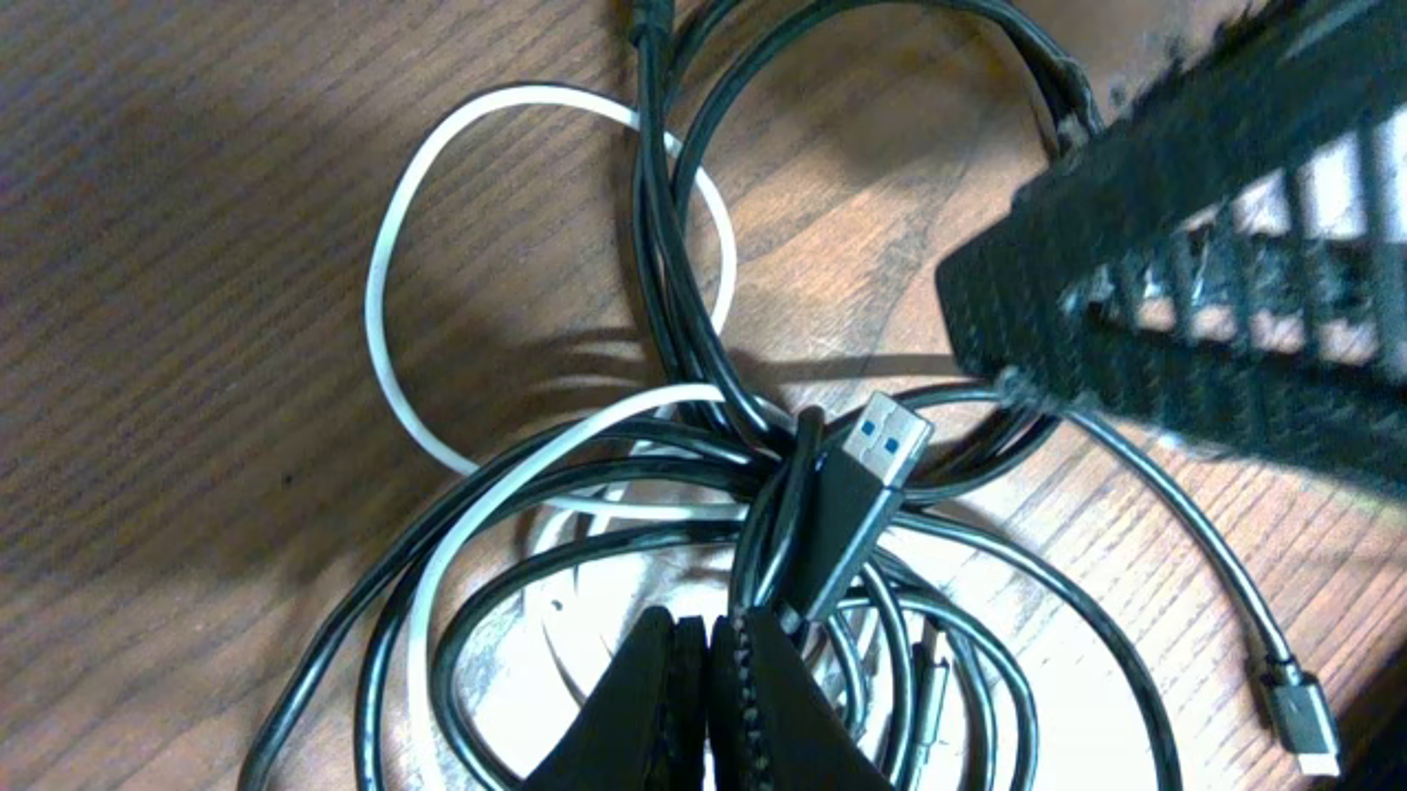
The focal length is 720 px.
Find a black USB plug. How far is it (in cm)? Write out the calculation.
Pixel: (867, 469)
Endpoints: (792, 622), (901, 404)
Size in pixels = sqrt((901 - 792)^2 + (622 - 404)^2) = 244 px
Real size: about 4.3 cm
Depth = focal length * real size / size in pixels = 720 * 4.3 / 244 = 12.7 cm
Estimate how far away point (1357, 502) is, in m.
0.195
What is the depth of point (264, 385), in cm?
13.6
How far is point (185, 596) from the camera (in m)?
0.134
